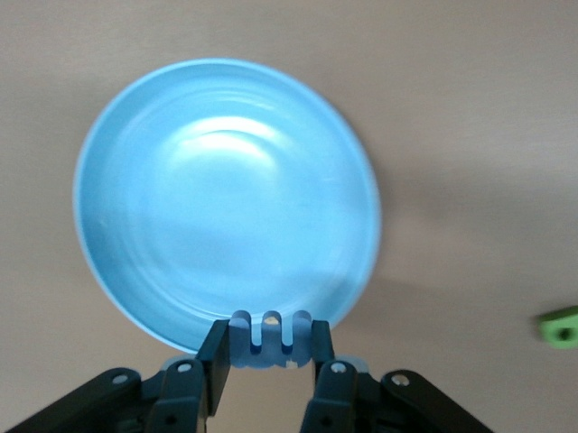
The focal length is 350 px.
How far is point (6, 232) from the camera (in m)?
0.273
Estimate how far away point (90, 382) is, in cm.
10.8
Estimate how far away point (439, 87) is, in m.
0.216
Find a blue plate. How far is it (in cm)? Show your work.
Pixel: (228, 198)
Opposite edges: (77, 228), (371, 171)
Span in pixels = √((371 - 77)² + (228 - 171)²) = 299 px
Physical span ≈ 19.7 cm
Depth = focal length · physical span / span in pixels = 350 · 19.7 / 299 = 23.1 cm
